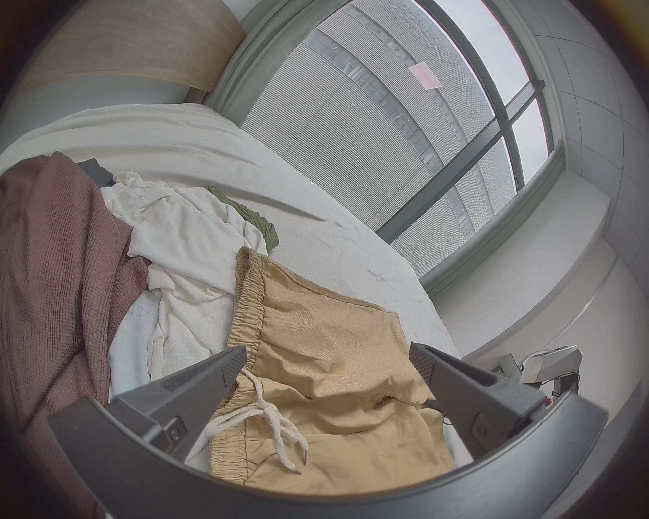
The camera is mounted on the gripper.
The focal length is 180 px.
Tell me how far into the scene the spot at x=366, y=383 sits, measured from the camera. About 0.193 m
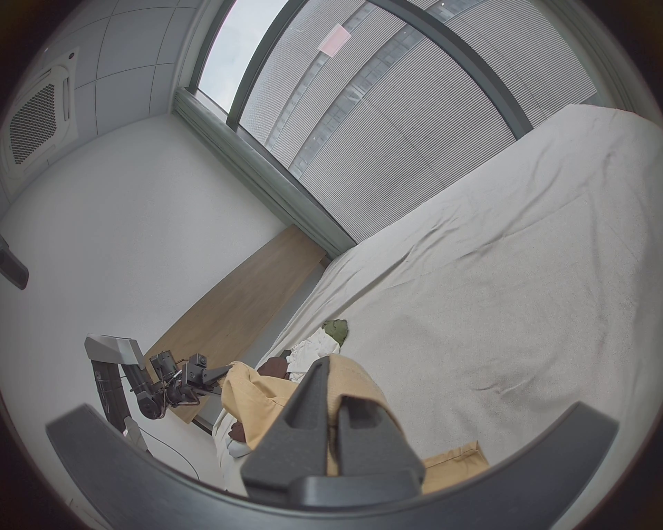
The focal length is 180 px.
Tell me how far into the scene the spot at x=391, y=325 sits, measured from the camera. About 0.403 m
